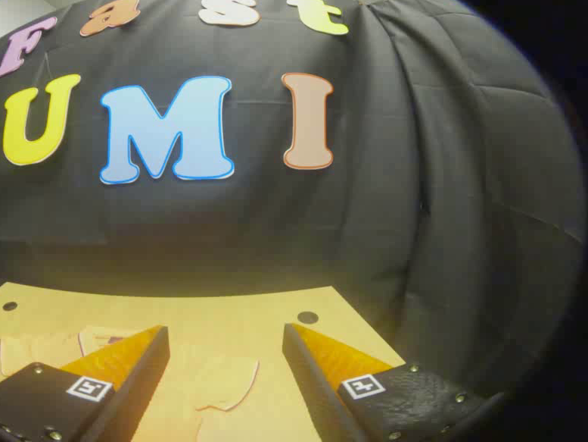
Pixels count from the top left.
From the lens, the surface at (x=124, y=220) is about 0.495 m away.
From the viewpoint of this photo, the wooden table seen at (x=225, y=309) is 0.557 m away.
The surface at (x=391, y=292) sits 0.754 m from the camera.
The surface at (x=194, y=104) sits 0.504 m from the camera.
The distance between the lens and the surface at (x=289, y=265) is 0.687 m.
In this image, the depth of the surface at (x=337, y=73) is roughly 0.616 m.
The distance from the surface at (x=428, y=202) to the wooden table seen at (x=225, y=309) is 0.669 m.
